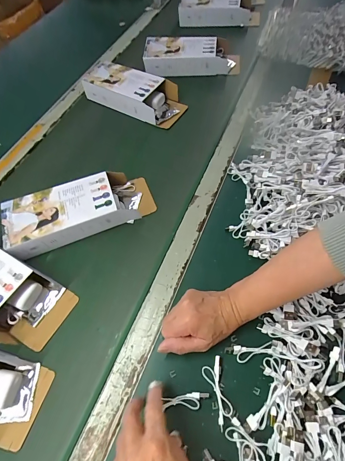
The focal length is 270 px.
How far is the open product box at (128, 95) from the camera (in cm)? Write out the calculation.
Edges: (86, 75), (185, 111)
Actual size: about 26.2 cm
Apparent size = sqrt((185 - 86)^2 + (111 - 75)^2) = 105 px
Distance = focal length * actual size / apparent size = 270 * 26.2 / 105 = 67.4 cm
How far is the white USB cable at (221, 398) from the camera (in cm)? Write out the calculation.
Edges: (206, 366), (223, 432)
Actual size: about 8.8 cm
Apparent size = sqrt((223 - 206)^2 + (432 - 366)^2) = 68 px
Distance = focal length * actual size / apparent size = 270 * 8.8 / 68 = 34.9 cm
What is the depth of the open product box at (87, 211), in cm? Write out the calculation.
Edges: (1, 236), (147, 185)
Actual size: about 28.3 cm
Apparent size = sqrt((147 - 1)^2 + (236 - 185)^2) = 155 px
Distance = focal length * actual size / apparent size = 270 * 28.3 / 155 = 49.3 cm
